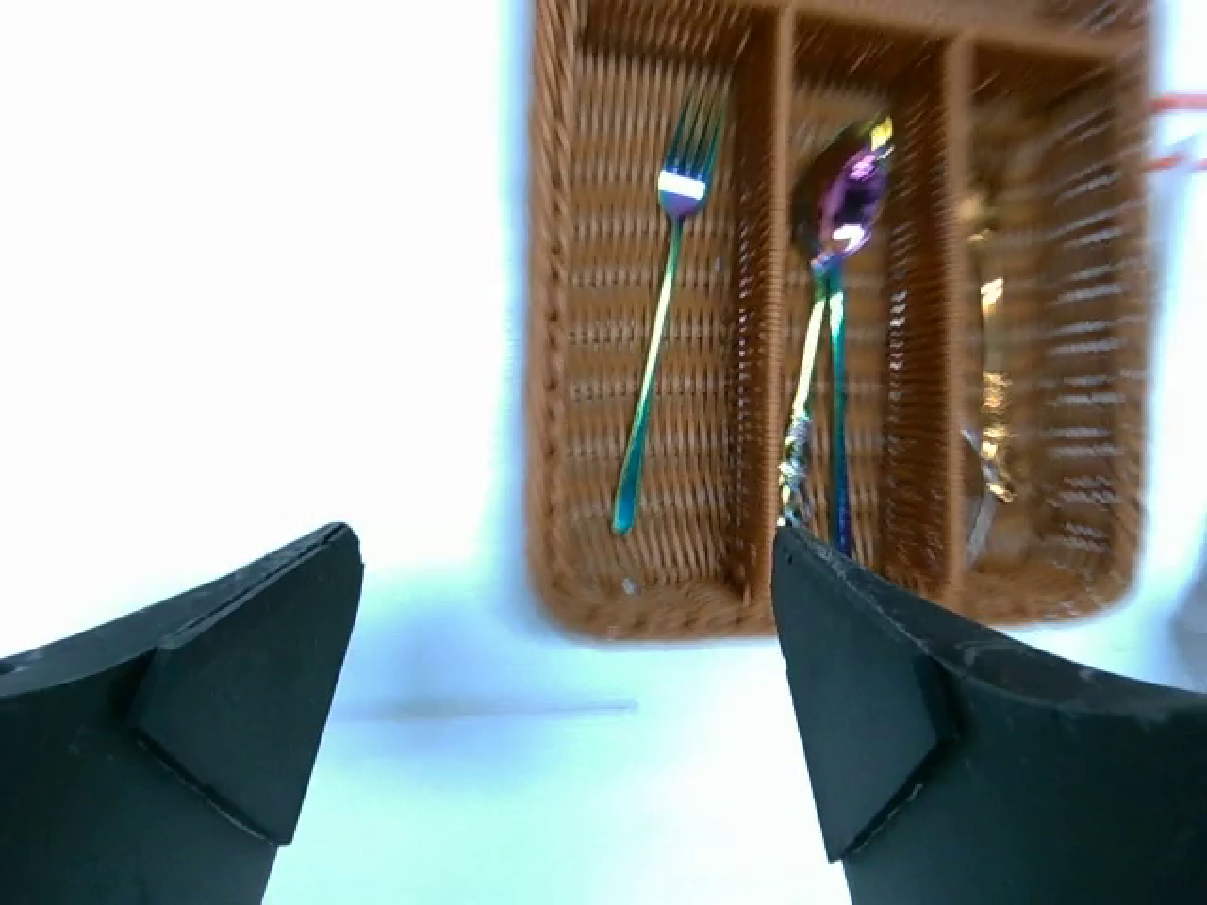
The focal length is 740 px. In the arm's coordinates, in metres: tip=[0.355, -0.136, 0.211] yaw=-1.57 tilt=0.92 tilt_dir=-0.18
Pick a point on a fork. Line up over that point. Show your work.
Fork: at (685, 174)
Where the gripper would land: (479, 501)
Gap right in the picture ≈ 0.099 m
Gap up in the picture ≈ 0.161 m
Picture right, in the arm's axes = (cos(yaw), sin(yaw)) = (cos(-1.57), sin(-1.57)) = (0.001, -1.000)
Picture up, in the arm's axes = (-sin(yaw), cos(yaw)) = (1.000, 0.001)
Move = gap right × picture right + gap up × picture up = 0.099 × (0.001, -1.000) + 0.161 × (1.000, 0.001) = (0.161, -0.099) m
Goal = tip + move = (0.355, -0.136) + (0.161, -0.099) = (0.516, -0.235) m
Distance to move = √(0.161² + (-0.099)²) = 0.189 m
Lined up before the move (within 0.02 m)? 0.189 ≥ 0.02, so no
